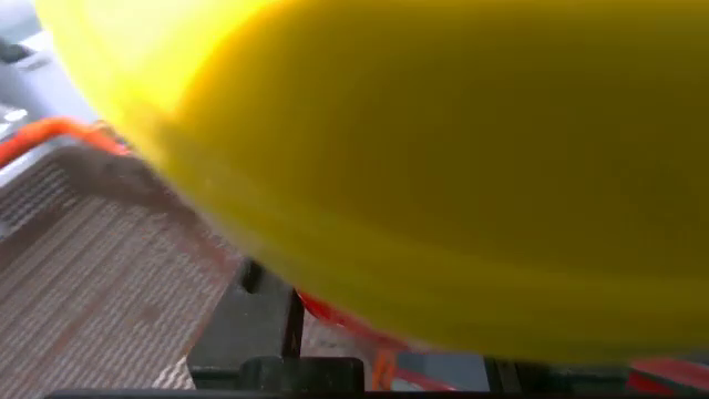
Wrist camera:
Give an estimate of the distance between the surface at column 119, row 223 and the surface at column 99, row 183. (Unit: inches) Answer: 3.3 in
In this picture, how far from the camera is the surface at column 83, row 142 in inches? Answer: 20.6 in
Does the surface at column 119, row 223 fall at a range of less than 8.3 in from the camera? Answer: No
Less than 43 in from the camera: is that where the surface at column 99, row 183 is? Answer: Yes
